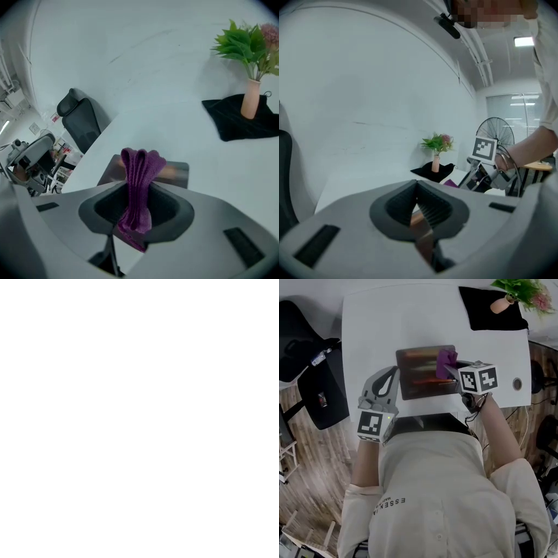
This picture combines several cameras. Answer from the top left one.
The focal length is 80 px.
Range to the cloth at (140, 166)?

Approximately 95 mm.

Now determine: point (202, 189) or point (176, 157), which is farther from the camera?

Point (176, 157).

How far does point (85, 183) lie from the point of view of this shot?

Approximately 252 mm.

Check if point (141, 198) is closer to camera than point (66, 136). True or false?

True.

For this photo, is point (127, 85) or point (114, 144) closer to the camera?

Point (114, 144).

